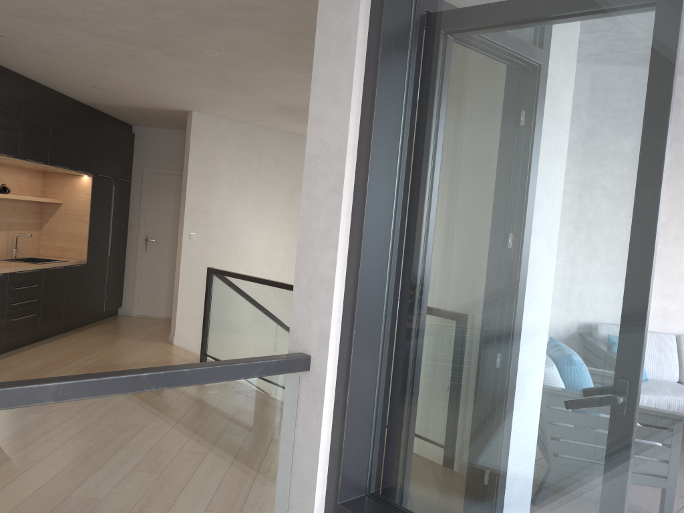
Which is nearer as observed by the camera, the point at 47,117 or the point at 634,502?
the point at 634,502

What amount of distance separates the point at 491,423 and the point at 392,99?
1.00 m

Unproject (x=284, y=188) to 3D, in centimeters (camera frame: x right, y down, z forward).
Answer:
(-76, -89, 775)

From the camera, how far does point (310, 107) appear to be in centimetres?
194

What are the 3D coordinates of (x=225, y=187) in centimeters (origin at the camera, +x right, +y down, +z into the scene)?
(-141, -83, 715)

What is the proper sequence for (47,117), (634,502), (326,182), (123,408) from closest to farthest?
(634,502) → (123,408) → (326,182) → (47,117)

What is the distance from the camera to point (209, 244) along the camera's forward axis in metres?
7.08

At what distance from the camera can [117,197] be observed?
7985mm

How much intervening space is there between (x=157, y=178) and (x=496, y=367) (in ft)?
24.9

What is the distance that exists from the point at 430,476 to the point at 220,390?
0.67 m

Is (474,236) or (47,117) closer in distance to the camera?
(474,236)

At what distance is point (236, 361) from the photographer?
5.65 feet

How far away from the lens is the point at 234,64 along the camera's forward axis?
457cm

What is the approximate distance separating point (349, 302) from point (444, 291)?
0.30m

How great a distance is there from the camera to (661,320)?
130cm

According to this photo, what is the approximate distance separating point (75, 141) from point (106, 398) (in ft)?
19.7

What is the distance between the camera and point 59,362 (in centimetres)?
566

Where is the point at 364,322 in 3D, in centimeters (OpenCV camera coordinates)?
(7, 21, 185)

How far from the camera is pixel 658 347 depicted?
1.30m

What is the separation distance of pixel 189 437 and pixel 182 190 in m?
5.56

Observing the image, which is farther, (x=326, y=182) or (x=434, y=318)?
(x=326, y=182)

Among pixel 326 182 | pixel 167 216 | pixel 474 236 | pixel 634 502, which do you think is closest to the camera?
pixel 634 502

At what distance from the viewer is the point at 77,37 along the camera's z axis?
4.21 metres
